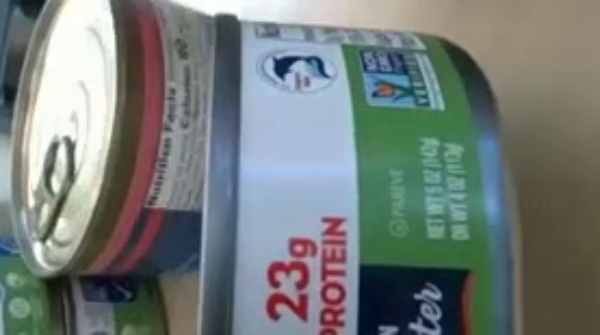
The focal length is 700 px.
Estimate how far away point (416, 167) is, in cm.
7.4
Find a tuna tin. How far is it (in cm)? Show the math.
Location: (349, 288)
Endpoints: (200, 314), (519, 317)
Span in pixels = √((519 - 200)² + (317 - 314)²) = 319 px
True span ≈ 3.3 cm
Depth = focal length × true span / span in pixels = 700 × 3.3 / 319 = 7.2 cm
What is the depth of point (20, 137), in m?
0.226
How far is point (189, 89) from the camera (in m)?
0.173
